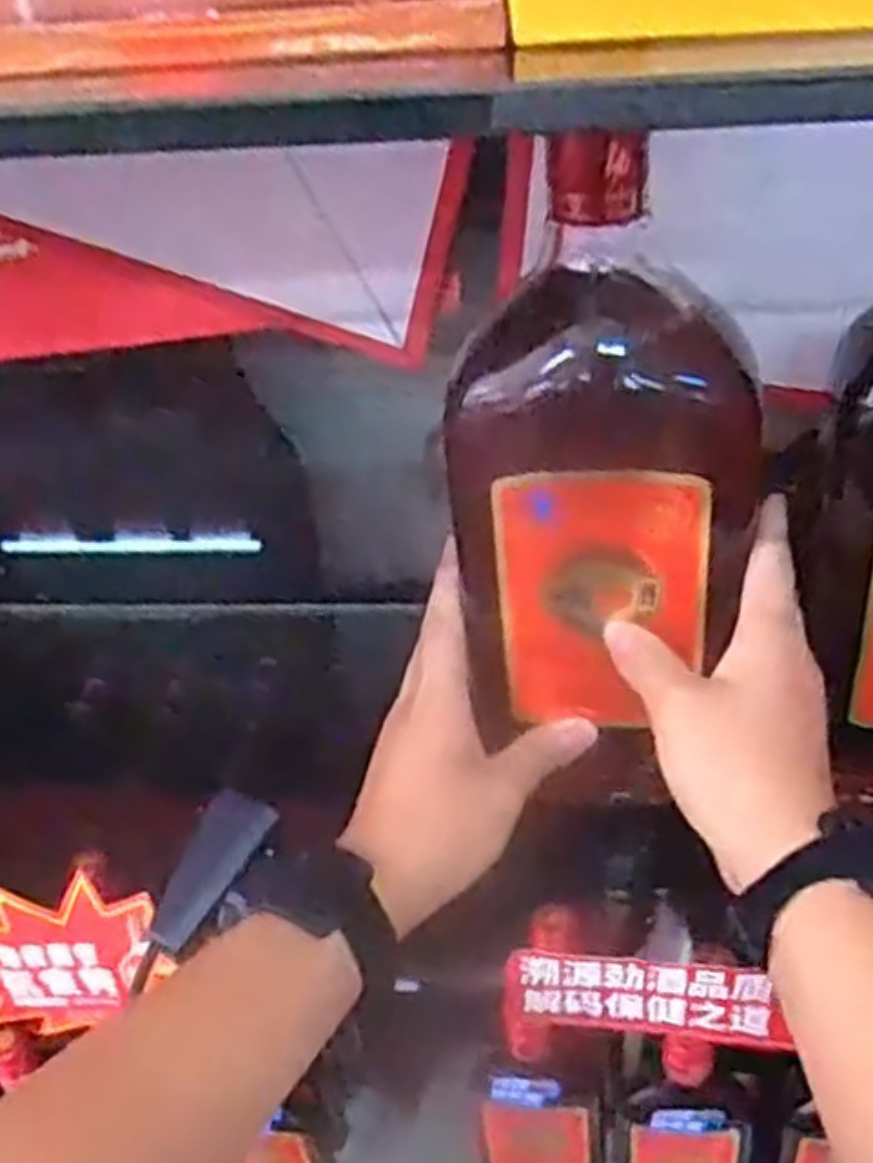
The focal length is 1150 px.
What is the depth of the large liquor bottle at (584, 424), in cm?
45.7
